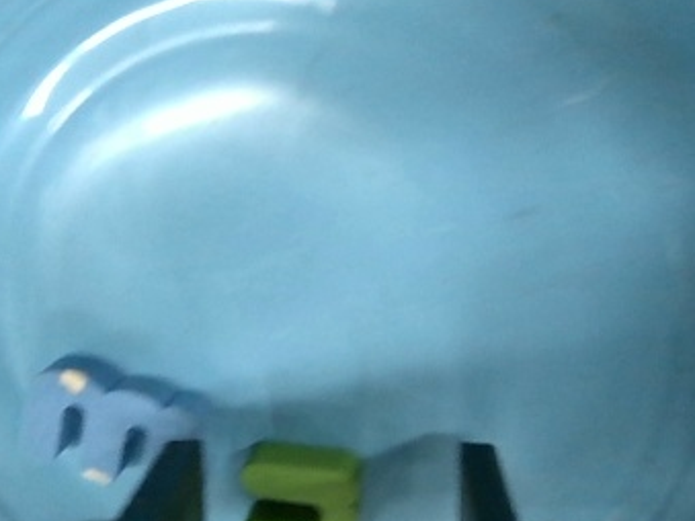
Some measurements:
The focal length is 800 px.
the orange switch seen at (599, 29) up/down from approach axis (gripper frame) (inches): not in frame
